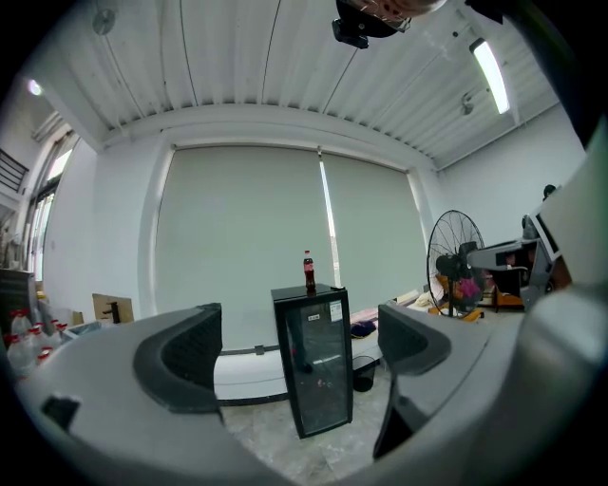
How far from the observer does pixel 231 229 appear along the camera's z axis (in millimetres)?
1179

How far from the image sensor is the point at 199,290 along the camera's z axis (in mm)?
1000

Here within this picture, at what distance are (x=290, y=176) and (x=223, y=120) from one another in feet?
3.184

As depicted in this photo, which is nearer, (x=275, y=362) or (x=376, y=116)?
(x=275, y=362)

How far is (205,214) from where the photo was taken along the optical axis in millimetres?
1130

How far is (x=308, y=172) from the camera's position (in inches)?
60.33

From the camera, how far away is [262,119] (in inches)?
49.06

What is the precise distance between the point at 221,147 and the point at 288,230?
3.974 feet

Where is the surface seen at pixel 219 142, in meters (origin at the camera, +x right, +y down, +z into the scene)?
(-0.955, -1.088, 1.269)

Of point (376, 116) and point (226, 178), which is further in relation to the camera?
point (376, 116)

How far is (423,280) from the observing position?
5.946 ft

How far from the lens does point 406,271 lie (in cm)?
171.0

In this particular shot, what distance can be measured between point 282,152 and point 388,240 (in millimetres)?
1694

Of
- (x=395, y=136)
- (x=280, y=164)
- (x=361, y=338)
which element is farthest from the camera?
(x=395, y=136)

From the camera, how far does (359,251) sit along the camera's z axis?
1528 millimetres

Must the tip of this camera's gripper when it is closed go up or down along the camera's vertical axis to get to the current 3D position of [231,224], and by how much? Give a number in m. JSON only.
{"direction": "up", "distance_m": 0.193}

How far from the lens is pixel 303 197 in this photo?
1.449 meters

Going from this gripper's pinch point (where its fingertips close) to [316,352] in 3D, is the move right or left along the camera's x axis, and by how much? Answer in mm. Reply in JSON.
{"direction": "right", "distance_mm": 48}

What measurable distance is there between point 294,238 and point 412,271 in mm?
1773

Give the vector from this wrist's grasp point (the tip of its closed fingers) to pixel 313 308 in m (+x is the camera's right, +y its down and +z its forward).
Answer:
(0.032, 0.280, 0.538)

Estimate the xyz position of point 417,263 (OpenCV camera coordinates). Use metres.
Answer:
(1.690, 0.354, 1.823)

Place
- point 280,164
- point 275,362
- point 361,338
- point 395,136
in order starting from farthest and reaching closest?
1. point 395,136
2. point 280,164
3. point 361,338
4. point 275,362

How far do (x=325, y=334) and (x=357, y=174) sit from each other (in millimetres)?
1873

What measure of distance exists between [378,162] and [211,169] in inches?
90.62

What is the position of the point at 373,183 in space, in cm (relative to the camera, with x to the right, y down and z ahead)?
(96.1, -79.8, 182.7)

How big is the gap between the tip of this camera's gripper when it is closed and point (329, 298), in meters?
0.627

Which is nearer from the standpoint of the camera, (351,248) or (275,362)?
(275,362)
